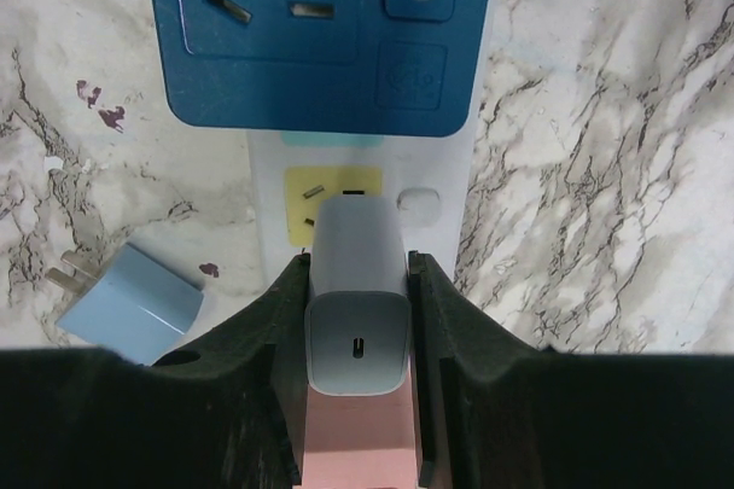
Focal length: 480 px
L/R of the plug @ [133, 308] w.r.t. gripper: Left
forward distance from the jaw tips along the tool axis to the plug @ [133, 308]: 11 millimetres
